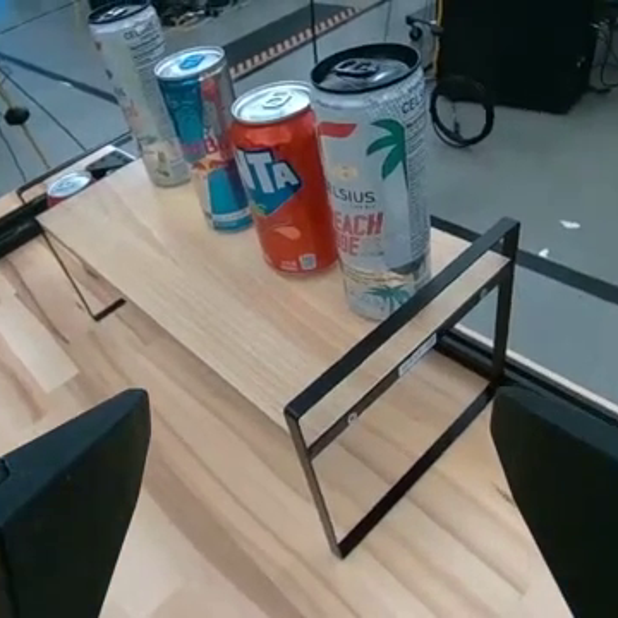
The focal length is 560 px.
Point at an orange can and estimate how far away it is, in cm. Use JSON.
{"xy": [273, 136], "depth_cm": 33.1}
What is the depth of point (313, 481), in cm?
33.0
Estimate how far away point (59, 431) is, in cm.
8.4
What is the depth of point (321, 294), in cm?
39.1
